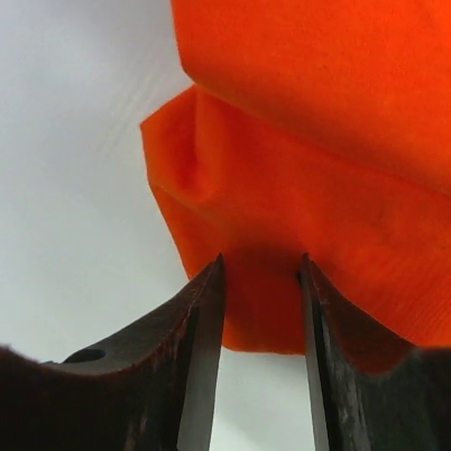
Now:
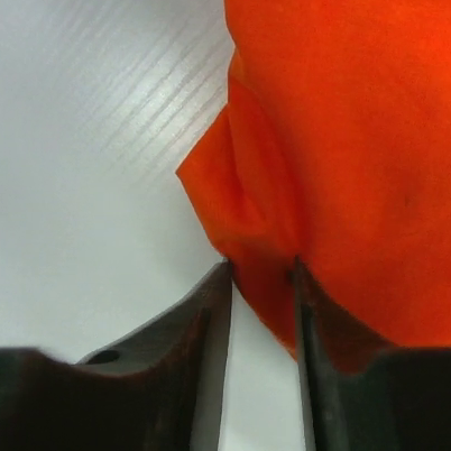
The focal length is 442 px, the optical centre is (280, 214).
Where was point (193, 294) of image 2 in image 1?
on the gripper
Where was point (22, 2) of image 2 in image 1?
[34, 161]
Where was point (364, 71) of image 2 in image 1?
[326, 195]
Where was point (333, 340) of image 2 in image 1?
on the gripper
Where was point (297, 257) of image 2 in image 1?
moved
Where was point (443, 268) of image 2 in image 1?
hidden
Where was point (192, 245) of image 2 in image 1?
hidden
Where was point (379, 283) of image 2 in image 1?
hidden
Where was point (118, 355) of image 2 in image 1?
on the gripper
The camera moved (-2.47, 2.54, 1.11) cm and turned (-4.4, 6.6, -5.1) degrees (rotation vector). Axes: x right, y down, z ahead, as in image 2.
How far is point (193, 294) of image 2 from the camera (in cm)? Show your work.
In image 1: it moves with the camera, so can't triangulate
Depth ≈ 11.3 cm
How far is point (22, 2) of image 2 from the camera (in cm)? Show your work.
In image 1: (34, 161)
Lens distortion: small
Corrected for the turn = (34, 161) rotated by (4.4, -6.6, 5.1) degrees = (-34, 95)
Disparity in y = 95 − 2 = 93 px
Pixels from centre = 95 − 214 = -119 px
Depth = (focal length × move down − pixels from centre × move ahead) / disparity = (442 × 2.54 − (-119) × 1.11) / 93 = (1122.68 − (-132.09)) / 93 = 1254.77 / 93 = 13.5 cm
